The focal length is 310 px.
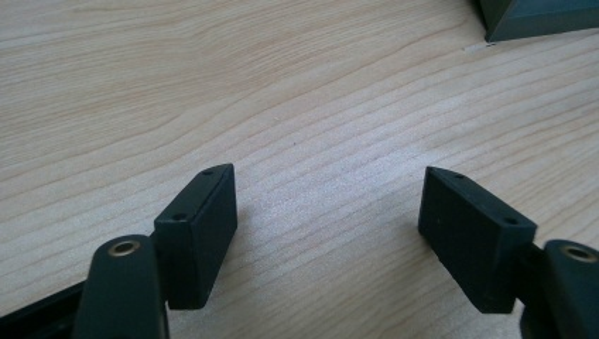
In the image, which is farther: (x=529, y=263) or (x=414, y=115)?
(x=414, y=115)

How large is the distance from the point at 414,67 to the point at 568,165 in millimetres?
76

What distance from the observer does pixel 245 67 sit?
5.84 inches

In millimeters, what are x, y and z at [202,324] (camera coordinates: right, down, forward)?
(-30, 49, 96)

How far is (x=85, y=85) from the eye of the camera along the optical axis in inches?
5.60

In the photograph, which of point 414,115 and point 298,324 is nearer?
point 298,324

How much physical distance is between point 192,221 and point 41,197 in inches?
3.60

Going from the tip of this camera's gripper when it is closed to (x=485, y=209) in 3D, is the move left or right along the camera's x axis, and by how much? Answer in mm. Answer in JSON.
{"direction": "right", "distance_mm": 32}

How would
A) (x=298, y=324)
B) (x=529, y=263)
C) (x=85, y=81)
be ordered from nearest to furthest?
1. (x=529, y=263)
2. (x=298, y=324)
3. (x=85, y=81)

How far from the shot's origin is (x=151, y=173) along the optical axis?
12.1 centimetres

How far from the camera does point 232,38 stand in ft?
0.52

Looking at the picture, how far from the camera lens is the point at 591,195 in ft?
0.38

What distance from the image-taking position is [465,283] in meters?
0.07

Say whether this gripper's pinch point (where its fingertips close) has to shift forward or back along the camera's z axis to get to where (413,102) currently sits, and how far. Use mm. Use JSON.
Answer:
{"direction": "forward", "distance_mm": 25}

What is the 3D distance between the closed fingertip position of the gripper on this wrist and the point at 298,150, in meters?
0.02

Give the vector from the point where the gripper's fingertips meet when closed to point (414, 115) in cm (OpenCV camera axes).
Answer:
(4.1, -3.2, 2.2)

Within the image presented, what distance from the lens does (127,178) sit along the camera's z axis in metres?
0.12

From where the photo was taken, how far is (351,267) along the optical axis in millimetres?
105

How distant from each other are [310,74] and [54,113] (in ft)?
0.38

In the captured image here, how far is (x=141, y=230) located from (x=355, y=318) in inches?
3.14

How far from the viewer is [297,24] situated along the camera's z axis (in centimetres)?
16.4

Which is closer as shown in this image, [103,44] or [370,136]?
[370,136]

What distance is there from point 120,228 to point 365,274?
0.290ft

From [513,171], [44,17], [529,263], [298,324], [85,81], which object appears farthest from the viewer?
[44,17]

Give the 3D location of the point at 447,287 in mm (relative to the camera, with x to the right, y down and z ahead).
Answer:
(49, 39, 101)

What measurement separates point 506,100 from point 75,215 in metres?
0.18

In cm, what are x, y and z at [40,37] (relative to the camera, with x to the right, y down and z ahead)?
(-13.4, -6.9, 15.8)
